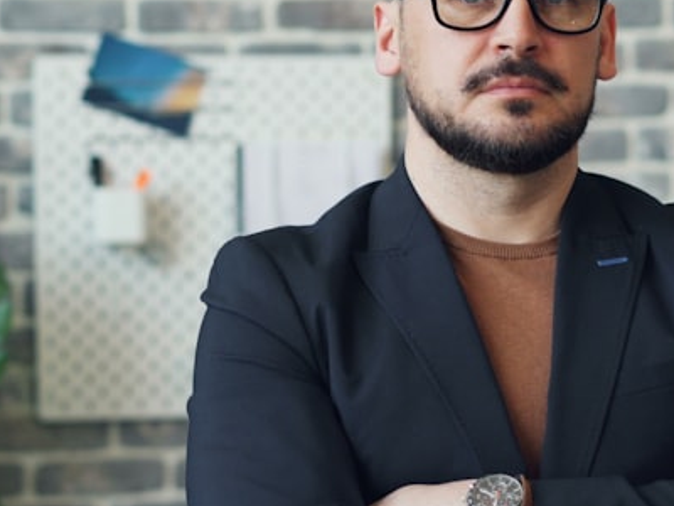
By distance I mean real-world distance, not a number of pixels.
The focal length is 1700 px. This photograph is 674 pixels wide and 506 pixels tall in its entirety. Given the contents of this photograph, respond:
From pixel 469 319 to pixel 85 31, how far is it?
176cm

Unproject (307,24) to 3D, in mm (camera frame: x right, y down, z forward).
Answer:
(-56, -437, 3260)

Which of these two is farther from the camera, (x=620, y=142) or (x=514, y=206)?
(x=620, y=142)

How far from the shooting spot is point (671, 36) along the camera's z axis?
3.36 meters

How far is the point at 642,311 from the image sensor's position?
166 centimetres

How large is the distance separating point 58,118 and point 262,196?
1.33 feet

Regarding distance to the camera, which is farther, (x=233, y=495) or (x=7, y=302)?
(x=7, y=302)

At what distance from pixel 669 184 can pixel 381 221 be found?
5.79 feet

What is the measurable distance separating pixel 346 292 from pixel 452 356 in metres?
0.13

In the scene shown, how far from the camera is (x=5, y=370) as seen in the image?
3.22 meters

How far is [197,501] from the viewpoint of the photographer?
1643mm

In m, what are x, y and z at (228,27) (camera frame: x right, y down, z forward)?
(-0.21, -0.43, 3.25)

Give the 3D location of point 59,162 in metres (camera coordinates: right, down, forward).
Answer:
(-0.52, -0.17, 3.20)

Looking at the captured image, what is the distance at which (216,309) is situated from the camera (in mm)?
1703

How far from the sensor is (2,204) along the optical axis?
3215mm

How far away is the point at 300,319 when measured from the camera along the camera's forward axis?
1.65 m

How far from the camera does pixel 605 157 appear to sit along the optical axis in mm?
3342

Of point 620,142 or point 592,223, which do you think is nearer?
point 592,223

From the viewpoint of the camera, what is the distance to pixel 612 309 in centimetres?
164

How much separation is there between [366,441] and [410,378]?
7 centimetres

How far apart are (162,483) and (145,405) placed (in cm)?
15
